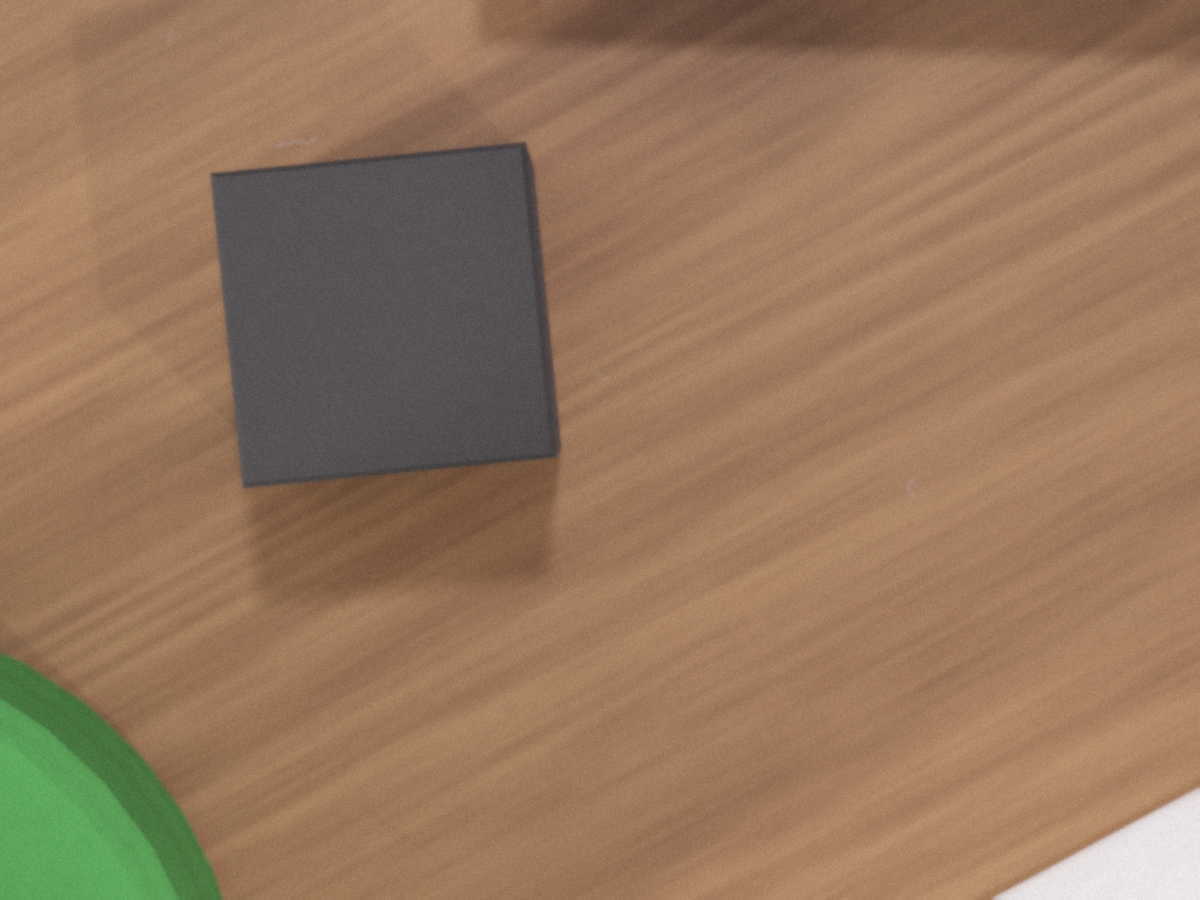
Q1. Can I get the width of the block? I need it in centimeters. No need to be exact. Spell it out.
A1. Four centimetres.

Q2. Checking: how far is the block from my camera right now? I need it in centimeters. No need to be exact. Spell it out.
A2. Thirty-four centimetres.

